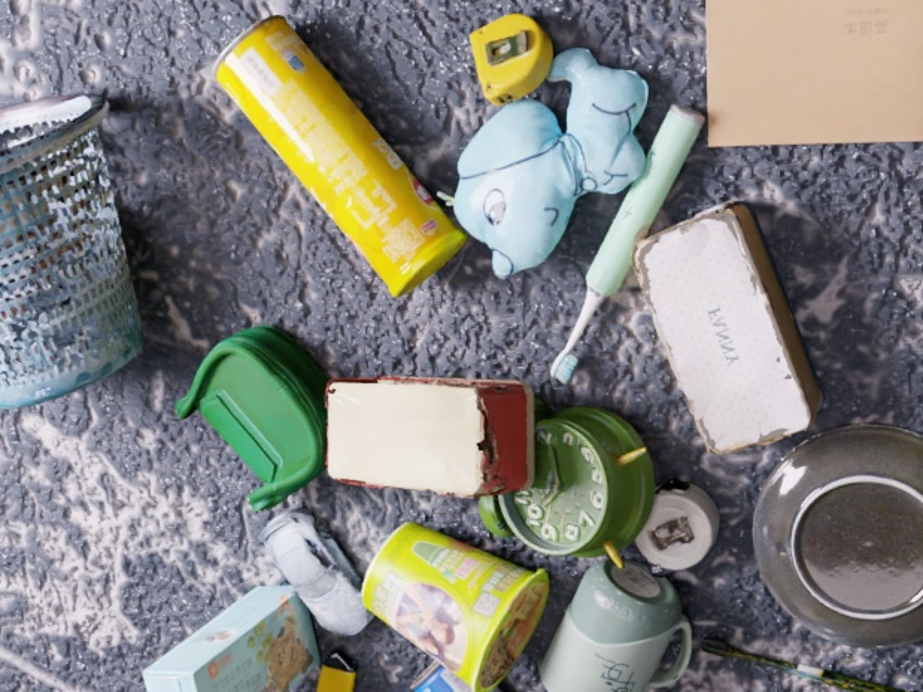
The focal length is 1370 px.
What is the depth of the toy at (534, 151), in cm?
98.2
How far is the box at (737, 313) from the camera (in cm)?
97.6
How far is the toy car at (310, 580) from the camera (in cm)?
116.0
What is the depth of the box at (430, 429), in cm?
102.9
